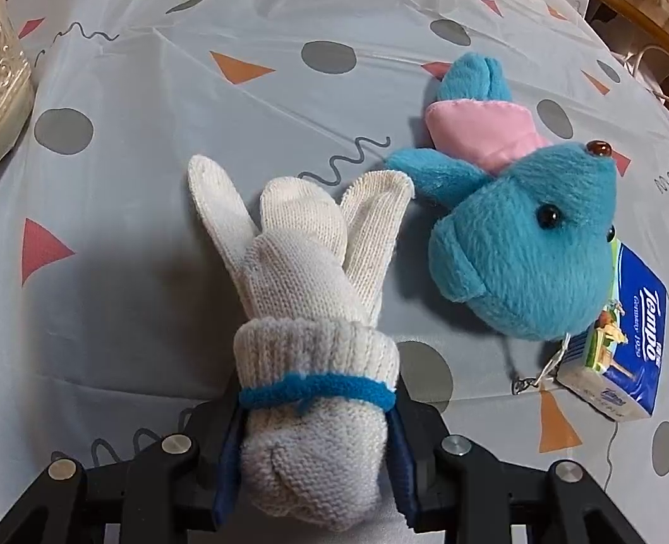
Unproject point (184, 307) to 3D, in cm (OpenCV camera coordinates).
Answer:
(-5.1, 1.2, 12.6)

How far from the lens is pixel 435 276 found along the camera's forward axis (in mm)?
127

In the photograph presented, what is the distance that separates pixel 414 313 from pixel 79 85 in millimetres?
194

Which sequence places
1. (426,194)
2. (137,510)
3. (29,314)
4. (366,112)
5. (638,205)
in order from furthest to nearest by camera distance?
(638,205) → (366,112) → (426,194) → (29,314) → (137,510)

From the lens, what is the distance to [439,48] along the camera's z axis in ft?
0.69

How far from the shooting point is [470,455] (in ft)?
0.24

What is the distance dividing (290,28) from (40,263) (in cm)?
18.0

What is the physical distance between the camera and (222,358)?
123mm

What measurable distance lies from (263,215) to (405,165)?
0.06 m

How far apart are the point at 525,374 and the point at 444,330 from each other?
41 millimetres

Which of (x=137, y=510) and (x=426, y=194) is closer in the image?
(x=137, y=510)

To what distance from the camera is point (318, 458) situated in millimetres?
77

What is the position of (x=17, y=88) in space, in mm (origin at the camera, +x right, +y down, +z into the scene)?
(-147, -86, 120)

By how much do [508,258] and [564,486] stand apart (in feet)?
0.23

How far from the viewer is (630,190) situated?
0.20 metres

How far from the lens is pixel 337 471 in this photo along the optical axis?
0.249ft

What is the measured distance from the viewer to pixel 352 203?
0.14 metres

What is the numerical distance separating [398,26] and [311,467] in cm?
24.5

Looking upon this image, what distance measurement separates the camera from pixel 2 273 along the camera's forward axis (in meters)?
0.11

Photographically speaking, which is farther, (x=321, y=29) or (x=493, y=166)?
(x=321, y=29)

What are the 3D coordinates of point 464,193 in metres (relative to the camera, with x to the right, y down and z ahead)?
(0.050, -0.030, 0.141)

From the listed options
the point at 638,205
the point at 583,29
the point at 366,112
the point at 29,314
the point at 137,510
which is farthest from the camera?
the point at 583,29

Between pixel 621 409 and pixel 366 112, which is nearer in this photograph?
pixel 621 409
